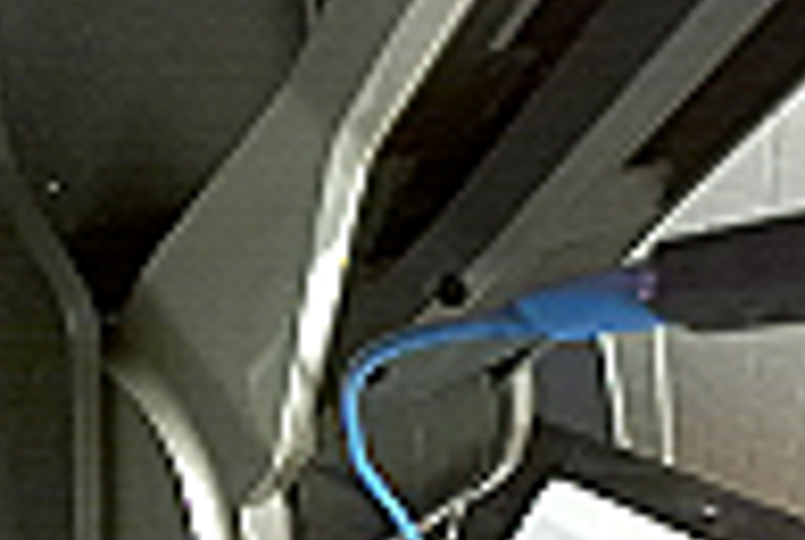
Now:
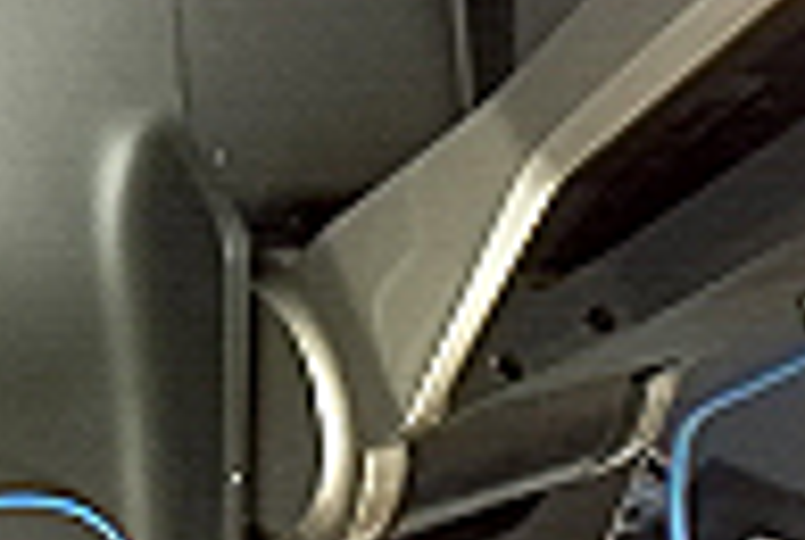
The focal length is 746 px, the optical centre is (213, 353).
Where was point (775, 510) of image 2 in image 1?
[566, 452]
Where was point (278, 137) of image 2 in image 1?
[118, 152]
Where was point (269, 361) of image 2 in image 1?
[125, 446]
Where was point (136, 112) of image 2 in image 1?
out of view
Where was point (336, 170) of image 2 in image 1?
[185, 187]
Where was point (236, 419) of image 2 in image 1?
[92, 511]
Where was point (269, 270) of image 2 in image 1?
[123, 338]
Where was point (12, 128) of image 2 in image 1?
out of view
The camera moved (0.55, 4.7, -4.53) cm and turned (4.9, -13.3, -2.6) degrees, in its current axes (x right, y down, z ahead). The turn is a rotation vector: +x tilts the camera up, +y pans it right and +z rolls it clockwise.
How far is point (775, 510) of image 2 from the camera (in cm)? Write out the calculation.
Match in image 1: (566, 452)
Lens distortion: small
With the camera's turn undone = (566, 452) rotated by (-4.9, 13.3, 2.6) degrees = (811, 562)
Shift in y = 562 - 510 = 52 px
Pixels from centre = 562 - 353 = 209 px
Depth = (focal length · move down - pixels from centre · move ahead) / shift = (746 · 4.7 - 209 · (-4.53)) / 52 = (3506.2 - (-946.77)) / 52 = 4452.97 / 52 = 85.6 cm
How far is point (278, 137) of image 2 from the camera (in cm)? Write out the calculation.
Match in image 1: (118, 152)
Lens distortion: small
With the camera's turn undone = (118, 152) rotated by (-4.9, 13.3, 2.6) degrees = (300, 219)
Shift in y = 219 - 137 = 82 px
Pixels from centre = 219 - 353 = -134 px
Depth = (focal length · move down - pixels from centre · move ahead) / shift = (746 · 4.7 - (-134) · (-4.53)) / 82 = (3506.2 - 607.02) / 82 = 2899.18 / 82 = 35.4 cm
